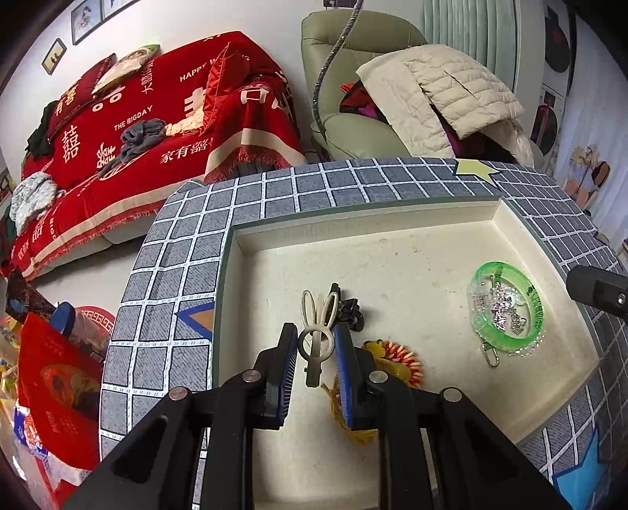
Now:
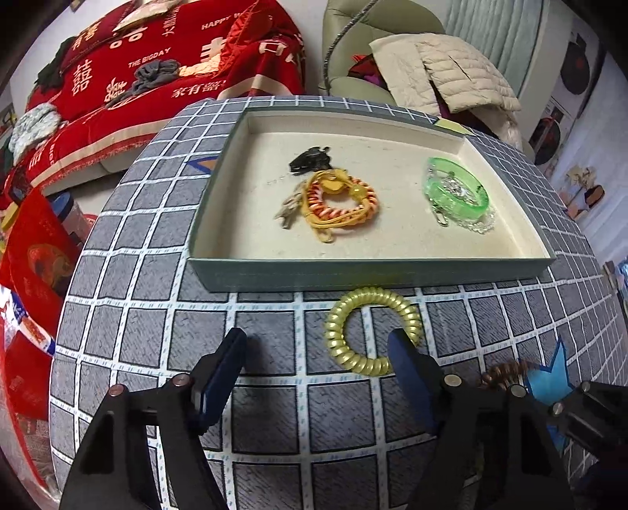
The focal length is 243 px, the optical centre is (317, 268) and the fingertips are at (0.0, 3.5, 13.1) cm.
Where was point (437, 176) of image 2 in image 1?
[487, 306]
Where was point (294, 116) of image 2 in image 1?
[296, 226]
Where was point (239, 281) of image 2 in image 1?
out of view
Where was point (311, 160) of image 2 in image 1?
[330, 320]
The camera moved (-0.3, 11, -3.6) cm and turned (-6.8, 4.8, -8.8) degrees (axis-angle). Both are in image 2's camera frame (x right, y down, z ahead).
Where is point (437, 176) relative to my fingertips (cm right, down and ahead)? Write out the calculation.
Match in image 1: (487, 306)
Lens distortion: too large to triangulate
Depth by eye ≈ 19.0 cm
Right of the camera ≈ 11.0 cm
Down from the camera ≈ -8.4 cm
From the fingertips = (right, down, depth) − fingertips = (11.0, -8.4, 19.0) − (0.0, 3.5, 13.1) = (11.0, -11.9, 5.9) cm
Is that point where the fingertips would close? no
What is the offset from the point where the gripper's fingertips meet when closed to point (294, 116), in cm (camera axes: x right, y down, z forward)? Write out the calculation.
Match in image 1: (296, 226)
Lens distortion: too large to triangulate
Depth by eye ≈ 23.7 cm
Right of the camera ≈ -2.5 cm
Down from the camera ≈ -17.4 cm
From the fingertips = (right, down, depth) − fingertips = (-2.5, -17.4, 23.7) − (0.0, 3.5, 13.1) = (-2.5, -20.9, 10.6) cm
Is that point where the fingertips would close? no
